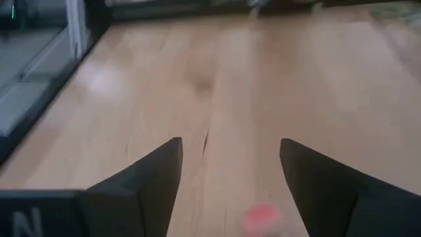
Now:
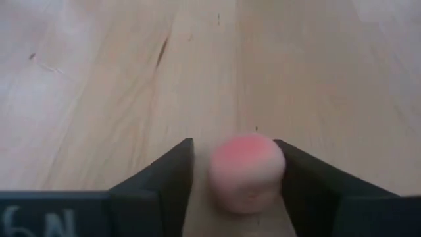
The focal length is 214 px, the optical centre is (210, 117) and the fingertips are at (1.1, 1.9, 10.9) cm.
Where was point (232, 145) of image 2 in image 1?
[255, 214]
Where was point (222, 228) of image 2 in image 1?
out of view
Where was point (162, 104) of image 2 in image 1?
[209, 180]
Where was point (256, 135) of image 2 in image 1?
[269, 205]
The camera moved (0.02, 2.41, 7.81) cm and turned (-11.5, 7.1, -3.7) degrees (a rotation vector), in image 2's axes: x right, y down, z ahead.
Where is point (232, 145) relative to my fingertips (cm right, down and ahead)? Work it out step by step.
In image 1: (255, 214)
Lens distortion: small, but the point shifts too little to triangulate reliably
Estimated depth ≈ 8.7 cm
Right of the camera = (x - centre x) × depth / focal length = (232 - 210) × 8.7 / 214 = 0.9 cm
Down from the camera = (y - centre y) × depth / focal length = (145 - 117) × 8.7 / 214 = 1.1 cm
From the fingertips = (right, down, depth) - fingertips = (0.9, 1.1, 8.7) - (1.1, 1.9, 10.9) = (-0.2, -0.8, -2.2) cm
Between the fingers? maybe
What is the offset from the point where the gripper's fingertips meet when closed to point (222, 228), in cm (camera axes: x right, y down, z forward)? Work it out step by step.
In image 1: out of view, so can't triangulate
Estimated depth ≈ 9.4 cm
Right of the camera = (x - centre x) × depth / focal length = (222 - 210) × 9.4 / 214 = 0.5 cm
Down from the camera = (y - centre y) × depth / focal length = (228 - 117) × 9.4 / 214 = 4.9 cm
From the fingertips = (right, down, depth) - fingertips = (0.5, 4.9, 9.4) - (1.1, 1.9, 10.9) = (-0.6, 3.0, -1.5) cm
Between the fingers? no
